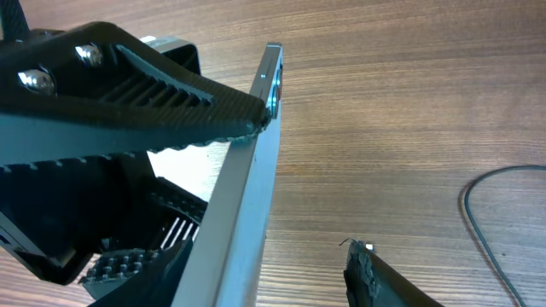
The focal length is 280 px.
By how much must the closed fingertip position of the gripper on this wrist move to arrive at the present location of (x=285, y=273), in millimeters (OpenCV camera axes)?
(20, 127, 276)

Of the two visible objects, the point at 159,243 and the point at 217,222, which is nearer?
the point at 217,222

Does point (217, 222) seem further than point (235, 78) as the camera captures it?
No

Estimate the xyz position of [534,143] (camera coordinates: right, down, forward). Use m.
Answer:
(0.324, -0.011, 0.336)

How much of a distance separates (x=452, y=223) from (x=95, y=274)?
1.230ft

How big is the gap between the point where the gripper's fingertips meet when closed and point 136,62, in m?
0.084

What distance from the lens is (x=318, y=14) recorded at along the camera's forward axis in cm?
42.3

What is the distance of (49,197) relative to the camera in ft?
0.348

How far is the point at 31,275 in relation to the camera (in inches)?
17.81

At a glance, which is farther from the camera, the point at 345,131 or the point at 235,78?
the point at 235,78

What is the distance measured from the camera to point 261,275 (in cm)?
37.7

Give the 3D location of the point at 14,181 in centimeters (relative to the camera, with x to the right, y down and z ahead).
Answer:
(-8.6, 1.0, 9.2)

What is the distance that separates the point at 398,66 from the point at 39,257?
42.0 cm

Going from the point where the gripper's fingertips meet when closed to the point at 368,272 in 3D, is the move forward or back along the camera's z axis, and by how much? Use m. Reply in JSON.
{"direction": "back", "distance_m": 0.020}

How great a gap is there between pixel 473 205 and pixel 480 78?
167 mm

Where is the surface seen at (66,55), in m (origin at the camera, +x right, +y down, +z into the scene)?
(-0.066, -0.031, 0.089)

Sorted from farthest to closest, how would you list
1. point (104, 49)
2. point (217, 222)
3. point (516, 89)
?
1. point (516, 89)
2. point (104, 49)
3. point (217, 222)

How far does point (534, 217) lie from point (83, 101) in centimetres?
44.8

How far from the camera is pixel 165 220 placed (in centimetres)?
15.6

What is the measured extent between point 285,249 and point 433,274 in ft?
0.606

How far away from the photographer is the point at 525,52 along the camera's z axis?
355 millimetres

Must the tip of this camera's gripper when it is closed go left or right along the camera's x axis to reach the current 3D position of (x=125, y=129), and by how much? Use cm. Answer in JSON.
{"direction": "left", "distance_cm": 4.1}

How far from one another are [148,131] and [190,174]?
1.169 feet

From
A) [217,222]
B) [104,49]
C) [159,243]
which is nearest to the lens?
[217,222]

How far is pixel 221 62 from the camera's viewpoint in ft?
1.457

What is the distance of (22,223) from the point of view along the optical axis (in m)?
0.098

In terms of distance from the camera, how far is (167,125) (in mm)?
80
